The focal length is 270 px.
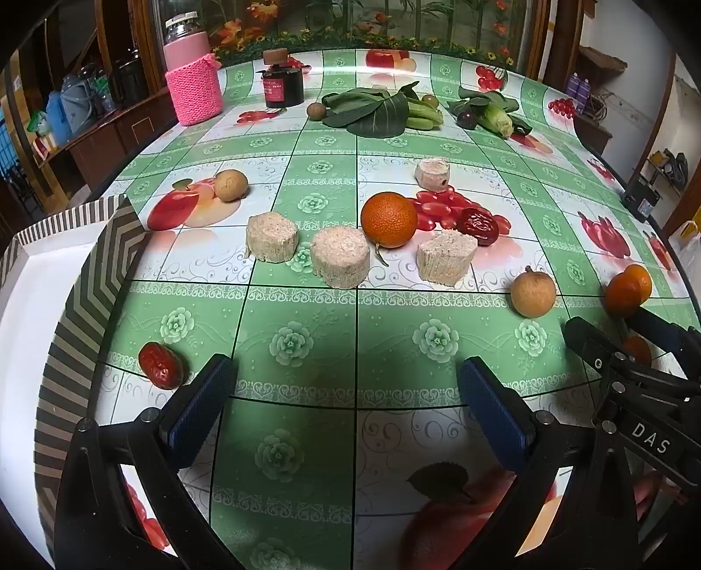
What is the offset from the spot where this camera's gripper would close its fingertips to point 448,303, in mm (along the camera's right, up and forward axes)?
(53, 26, 3)

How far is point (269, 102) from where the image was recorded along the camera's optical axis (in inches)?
12.04

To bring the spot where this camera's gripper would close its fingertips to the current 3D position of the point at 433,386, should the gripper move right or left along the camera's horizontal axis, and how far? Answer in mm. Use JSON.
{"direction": "right", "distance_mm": 38}

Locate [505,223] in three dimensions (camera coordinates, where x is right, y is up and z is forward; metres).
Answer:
(0.116, 0.046, 0.170)

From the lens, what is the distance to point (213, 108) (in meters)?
0.300

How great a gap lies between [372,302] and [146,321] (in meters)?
0.129

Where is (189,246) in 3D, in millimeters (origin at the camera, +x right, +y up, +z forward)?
(-104, 26, 155)

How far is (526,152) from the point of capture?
0.848 feet

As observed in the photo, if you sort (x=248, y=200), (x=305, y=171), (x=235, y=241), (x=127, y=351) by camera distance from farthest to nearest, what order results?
(x=305, y=171) > (x=248, y=200) > (x=235, y=241) > (x=127, y=351)

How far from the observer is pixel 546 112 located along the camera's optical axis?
353mm

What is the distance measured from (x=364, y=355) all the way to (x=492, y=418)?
0.062 metres

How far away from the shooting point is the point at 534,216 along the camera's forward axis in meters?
0.179

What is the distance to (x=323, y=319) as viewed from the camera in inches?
5.03

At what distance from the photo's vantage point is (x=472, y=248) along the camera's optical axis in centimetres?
12.7

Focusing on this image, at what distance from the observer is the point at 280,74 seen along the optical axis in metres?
0.268

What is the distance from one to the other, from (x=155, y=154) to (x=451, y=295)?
14.65 inches

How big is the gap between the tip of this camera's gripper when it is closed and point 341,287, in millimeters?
35

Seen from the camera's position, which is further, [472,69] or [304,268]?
[472,69]

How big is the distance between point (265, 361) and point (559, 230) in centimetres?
23.7

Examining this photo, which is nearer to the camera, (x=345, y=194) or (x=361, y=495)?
(x=361, y=495)

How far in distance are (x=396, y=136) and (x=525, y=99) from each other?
39.2cm

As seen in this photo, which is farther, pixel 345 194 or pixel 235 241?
pixel 345 194

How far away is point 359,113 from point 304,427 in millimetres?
277

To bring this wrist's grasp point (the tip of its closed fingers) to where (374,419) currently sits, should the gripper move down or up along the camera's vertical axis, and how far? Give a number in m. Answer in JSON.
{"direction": "down", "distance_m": 0.019}

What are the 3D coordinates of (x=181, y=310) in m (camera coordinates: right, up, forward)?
(-0.092, -0.013, 0.129)

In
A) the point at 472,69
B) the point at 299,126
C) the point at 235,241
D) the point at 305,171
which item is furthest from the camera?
the point at 472,69

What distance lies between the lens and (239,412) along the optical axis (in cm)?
9.9
